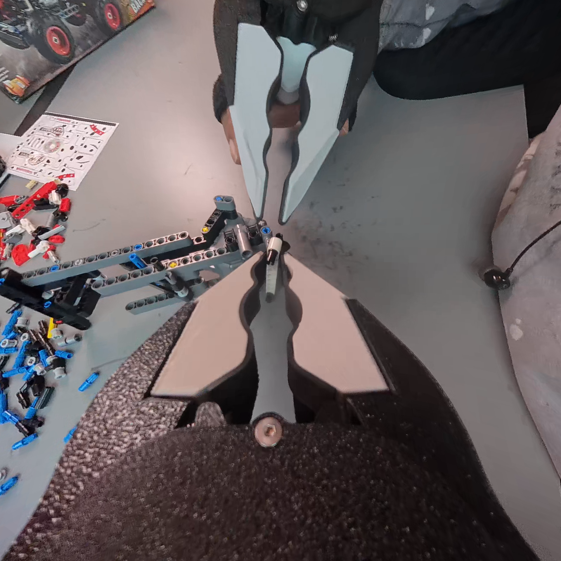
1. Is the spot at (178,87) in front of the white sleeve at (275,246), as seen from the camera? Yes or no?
No
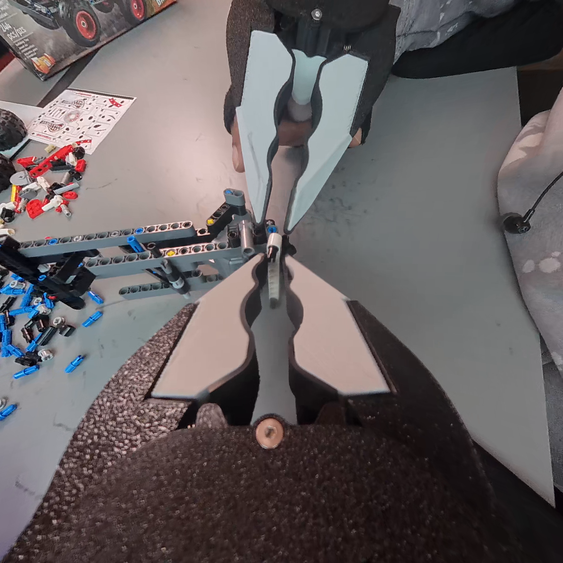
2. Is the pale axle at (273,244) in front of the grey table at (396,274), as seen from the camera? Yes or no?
Yes
